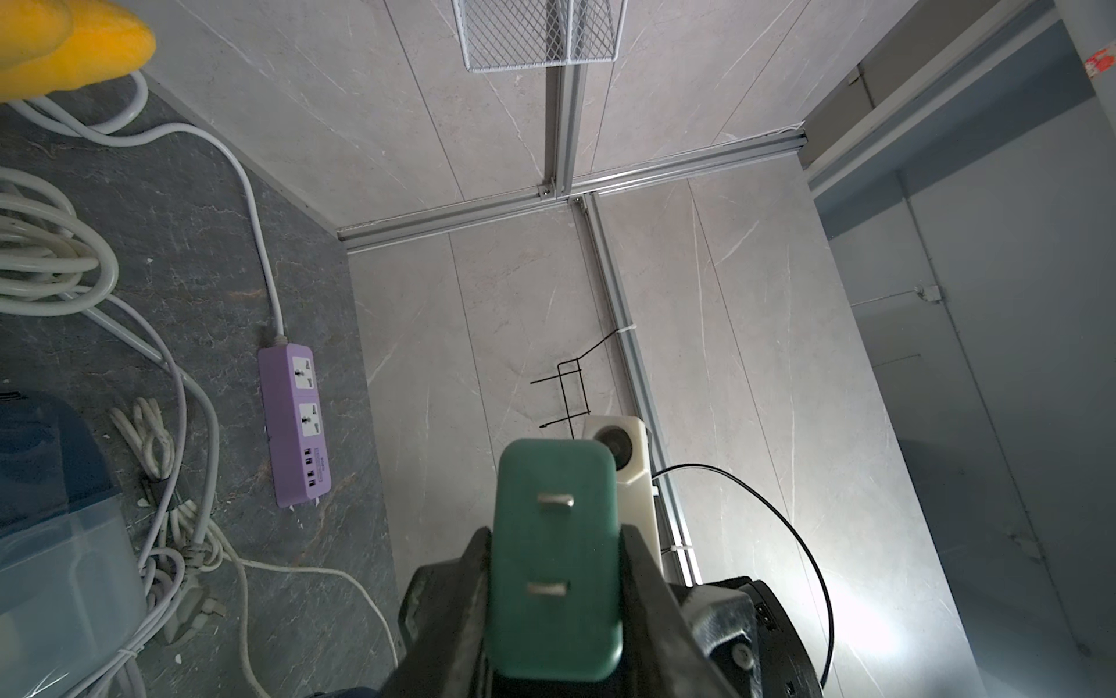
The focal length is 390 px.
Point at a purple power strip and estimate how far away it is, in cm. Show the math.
Pixel: (288, 379)
Edges: (283, 345), (305, 501)
Apparent size = √((305 − 283)² + (501 − 345)²) = 158 px
Real size ≈ 15.5 cm
Distance = focal length × real size / apparent size = 390 × 15.5 / 158 = 38.3 cm
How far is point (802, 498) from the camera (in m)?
0.716
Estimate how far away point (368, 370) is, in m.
0.733
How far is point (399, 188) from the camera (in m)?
0.659
